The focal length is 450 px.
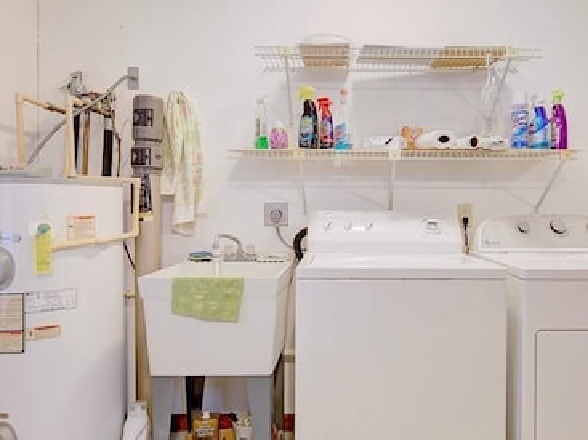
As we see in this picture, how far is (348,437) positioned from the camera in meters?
1.32

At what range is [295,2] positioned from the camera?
79.2 inches

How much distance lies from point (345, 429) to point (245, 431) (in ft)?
1.95

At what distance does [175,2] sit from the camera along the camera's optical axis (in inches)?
81.6

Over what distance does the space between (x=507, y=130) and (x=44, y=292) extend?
191cm

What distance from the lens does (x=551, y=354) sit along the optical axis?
1.23 meters

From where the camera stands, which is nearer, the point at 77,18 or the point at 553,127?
the point at 553,127

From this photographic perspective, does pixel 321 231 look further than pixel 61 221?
Yes

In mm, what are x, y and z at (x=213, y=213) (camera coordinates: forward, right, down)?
(2092, -349, -32)

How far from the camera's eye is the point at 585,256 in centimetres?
157

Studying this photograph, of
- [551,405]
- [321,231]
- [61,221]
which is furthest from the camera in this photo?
[321,231]

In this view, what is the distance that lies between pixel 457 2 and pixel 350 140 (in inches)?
31.5

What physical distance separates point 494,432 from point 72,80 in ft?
6.85

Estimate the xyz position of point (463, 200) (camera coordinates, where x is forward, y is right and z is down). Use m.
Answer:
(1.98, 0.78, -0.09)

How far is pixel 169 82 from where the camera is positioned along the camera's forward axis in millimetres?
2090

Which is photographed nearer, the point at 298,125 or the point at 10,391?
the point at 10,391

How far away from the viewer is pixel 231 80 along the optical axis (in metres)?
2.06

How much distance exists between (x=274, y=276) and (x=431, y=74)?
1.16 meters

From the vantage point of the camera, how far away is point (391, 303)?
129cm

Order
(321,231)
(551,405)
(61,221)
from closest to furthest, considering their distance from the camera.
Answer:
(551,405) < (61,221) < (321,231)

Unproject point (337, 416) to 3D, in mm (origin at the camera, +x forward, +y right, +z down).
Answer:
(1318, 132, 571)

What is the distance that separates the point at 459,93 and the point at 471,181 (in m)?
0.41

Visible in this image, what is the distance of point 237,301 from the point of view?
1487mm
